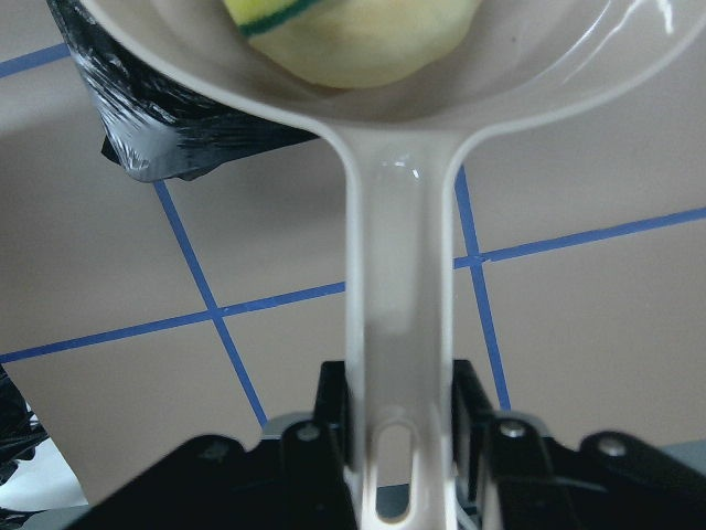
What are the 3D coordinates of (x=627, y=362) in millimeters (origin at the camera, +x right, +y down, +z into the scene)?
(236, 88, 459)

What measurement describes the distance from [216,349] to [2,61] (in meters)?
0.285

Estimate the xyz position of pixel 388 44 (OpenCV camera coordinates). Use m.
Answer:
(0.010, -0.081, 0.191)

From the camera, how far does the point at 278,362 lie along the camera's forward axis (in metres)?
0.481

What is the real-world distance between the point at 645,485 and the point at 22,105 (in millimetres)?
469

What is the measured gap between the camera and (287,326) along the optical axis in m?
0.464

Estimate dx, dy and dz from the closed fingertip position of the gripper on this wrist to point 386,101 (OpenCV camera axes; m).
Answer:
(-0.002, -0.103, 0.044)

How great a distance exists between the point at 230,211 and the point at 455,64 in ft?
0.878

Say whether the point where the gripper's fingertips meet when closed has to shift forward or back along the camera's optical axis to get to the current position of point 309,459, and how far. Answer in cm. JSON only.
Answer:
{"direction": "back", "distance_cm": 6.2}

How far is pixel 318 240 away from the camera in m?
0.429

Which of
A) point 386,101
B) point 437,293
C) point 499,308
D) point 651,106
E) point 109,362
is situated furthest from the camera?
point 109,362

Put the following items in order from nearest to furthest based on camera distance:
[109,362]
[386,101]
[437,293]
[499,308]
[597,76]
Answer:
[437,293] → [597,76] → [386,101] → [499,308] → [109,362]

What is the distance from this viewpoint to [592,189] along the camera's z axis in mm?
399

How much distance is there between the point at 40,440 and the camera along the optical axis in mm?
606

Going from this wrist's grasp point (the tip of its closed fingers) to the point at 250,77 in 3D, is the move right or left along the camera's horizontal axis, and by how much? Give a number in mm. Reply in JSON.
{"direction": "left", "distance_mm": 53}

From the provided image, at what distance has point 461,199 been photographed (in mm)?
409

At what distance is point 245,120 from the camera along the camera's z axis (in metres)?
0.295

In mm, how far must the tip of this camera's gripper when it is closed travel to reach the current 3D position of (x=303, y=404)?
360

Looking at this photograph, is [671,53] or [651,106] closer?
[671,53]

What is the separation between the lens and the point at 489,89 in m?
0.203

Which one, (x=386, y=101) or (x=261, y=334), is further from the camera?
(x=261, y=334)

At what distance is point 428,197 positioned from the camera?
0.483ft

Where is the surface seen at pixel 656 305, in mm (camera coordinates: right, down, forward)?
(249, 35, 435)

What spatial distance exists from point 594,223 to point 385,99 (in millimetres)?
273

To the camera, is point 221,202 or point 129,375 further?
point 129,375

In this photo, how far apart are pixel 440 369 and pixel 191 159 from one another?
22.1 cm
